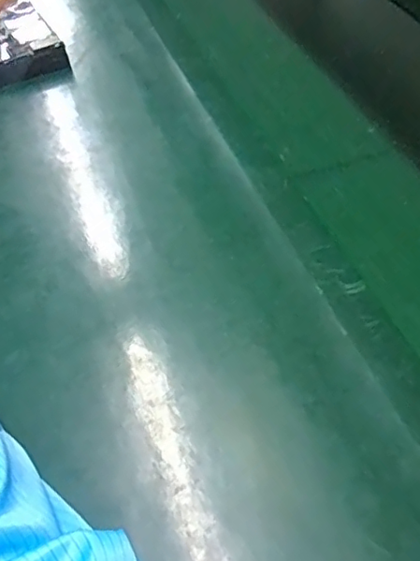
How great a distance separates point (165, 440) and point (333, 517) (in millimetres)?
115

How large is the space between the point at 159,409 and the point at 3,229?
0.774 ft

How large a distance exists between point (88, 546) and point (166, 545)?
0.071 m

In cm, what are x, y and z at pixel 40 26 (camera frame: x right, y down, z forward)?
(-21.6, -32.4, 68.6)

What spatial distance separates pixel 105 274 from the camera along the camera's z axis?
46.1 cm

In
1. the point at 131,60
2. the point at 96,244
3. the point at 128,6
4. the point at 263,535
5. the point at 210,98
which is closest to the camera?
the point at 263,535

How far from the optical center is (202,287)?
0.447 meters

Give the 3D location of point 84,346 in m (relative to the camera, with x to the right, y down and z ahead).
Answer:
(-0.095, 0.049, 0.418)

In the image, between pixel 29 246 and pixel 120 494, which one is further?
pixel 29 246

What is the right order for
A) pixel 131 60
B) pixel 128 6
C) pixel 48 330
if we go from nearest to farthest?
pixel 48 330 < pixel 131 60 < pixel 128 6

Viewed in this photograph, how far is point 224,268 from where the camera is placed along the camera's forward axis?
46.0 cm

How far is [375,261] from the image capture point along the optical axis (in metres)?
0.452

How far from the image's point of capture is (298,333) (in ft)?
1.368

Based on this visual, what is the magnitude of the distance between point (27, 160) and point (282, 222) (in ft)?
0.904

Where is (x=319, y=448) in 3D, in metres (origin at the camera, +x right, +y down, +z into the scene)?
(0.071, 0.108, 0.361)

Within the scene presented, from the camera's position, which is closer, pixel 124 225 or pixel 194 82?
pixel 124 225

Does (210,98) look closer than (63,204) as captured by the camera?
No

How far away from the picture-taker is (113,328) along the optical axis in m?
0.426

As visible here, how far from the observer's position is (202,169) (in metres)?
0.539

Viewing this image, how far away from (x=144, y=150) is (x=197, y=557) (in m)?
0.384

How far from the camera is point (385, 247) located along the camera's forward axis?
18.13 inches

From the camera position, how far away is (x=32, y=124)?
604 mm

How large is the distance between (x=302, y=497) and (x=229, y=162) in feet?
1.065
